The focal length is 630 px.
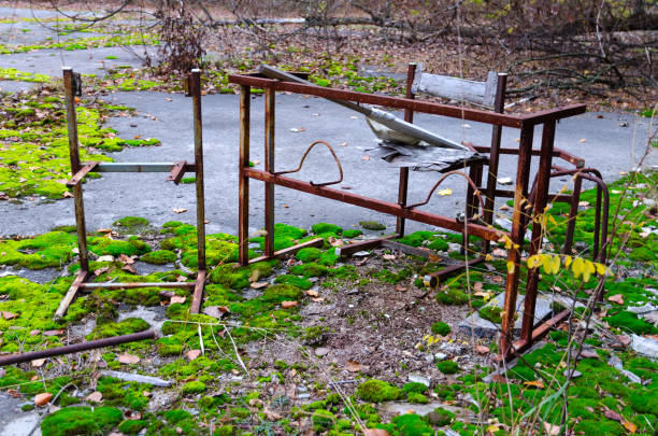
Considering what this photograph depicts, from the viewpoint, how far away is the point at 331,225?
5.36m

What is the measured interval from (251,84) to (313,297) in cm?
147

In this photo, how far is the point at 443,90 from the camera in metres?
4.66

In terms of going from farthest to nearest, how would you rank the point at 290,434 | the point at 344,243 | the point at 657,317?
the point at 344,243, the point at 657,317, the point at 290,434

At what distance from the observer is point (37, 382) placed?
3.04 m

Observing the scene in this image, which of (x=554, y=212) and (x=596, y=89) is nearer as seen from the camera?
(x=554, y=212)

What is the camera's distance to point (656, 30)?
36.2 feet

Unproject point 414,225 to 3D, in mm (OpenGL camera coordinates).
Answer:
(740, -65, -5477)

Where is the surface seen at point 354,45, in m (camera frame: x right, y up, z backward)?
(0.56, 3.81, -13.99)

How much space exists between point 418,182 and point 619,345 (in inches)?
131

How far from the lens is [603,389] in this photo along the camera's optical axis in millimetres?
3096

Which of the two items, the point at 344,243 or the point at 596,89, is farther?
the point at 596,89

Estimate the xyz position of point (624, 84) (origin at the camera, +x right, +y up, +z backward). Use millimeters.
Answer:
(4724, 2134, -10125)

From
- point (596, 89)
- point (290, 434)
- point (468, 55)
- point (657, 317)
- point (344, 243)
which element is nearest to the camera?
point (290, 434)

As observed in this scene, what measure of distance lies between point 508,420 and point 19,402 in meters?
2.22

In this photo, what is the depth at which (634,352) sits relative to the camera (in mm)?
3479

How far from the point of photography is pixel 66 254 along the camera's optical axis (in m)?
4.54

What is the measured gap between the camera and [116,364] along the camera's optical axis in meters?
3.26

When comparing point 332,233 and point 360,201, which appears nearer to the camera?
point 360,201

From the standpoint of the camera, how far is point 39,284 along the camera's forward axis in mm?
4121

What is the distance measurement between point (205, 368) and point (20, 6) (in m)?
23.2

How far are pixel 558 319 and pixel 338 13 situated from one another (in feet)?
39.9

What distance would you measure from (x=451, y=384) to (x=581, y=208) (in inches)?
131
